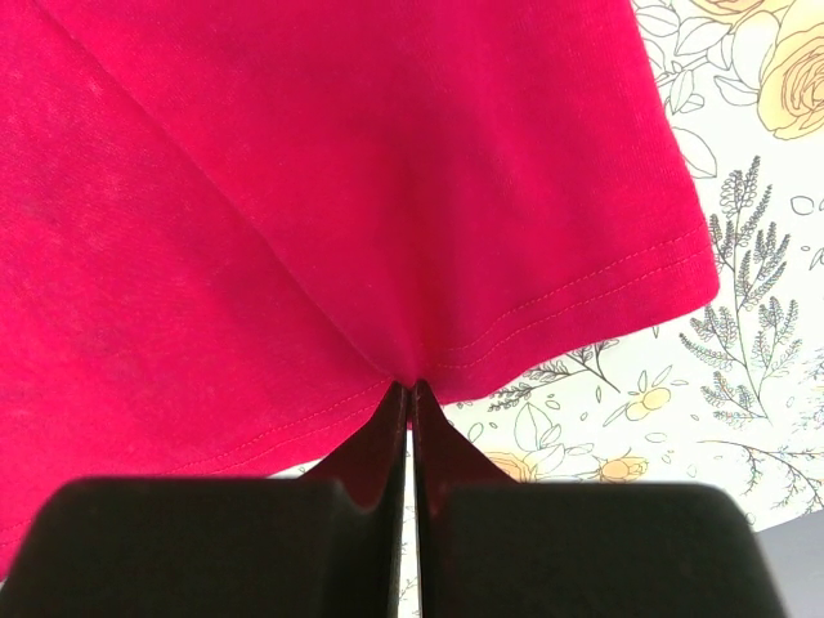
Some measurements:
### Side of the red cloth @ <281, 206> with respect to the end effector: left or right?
left

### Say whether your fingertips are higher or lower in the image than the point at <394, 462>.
higher

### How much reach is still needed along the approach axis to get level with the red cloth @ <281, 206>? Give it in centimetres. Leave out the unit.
1.7

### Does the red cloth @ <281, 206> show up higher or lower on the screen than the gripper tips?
higher

